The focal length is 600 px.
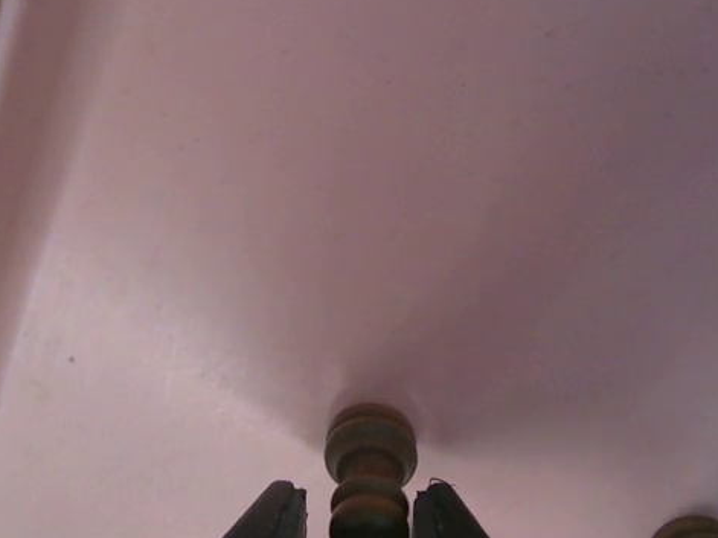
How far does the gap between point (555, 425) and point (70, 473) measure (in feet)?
0.296

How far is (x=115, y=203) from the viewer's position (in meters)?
0.094

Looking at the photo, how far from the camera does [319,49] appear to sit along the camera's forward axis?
8.6 cm

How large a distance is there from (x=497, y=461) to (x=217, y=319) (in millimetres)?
56

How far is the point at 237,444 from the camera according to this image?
0.352 ft

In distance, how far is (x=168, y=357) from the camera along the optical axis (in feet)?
0.335

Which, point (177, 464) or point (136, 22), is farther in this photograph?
point (177, 464)

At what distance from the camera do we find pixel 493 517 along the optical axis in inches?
4.34

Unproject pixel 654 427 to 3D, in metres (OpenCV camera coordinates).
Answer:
(0.052, 0.028, 0.103)

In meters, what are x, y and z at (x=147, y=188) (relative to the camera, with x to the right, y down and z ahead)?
(-0.033, -0.012, 0.093)

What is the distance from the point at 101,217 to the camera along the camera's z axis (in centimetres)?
9.5

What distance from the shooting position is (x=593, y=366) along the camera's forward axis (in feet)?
0.328

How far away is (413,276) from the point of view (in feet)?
0.316

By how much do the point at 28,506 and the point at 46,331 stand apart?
0.039 metres

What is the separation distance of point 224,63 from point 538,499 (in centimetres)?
9.2

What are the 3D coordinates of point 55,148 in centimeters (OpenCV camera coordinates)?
(-4.5, -1.8, 9.0)

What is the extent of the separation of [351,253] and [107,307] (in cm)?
4.2

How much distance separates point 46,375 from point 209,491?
0.036 m

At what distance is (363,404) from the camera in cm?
10.4

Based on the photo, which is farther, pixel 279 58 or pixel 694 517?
pixel 694 517

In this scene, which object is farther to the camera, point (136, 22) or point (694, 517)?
point (694, 517)
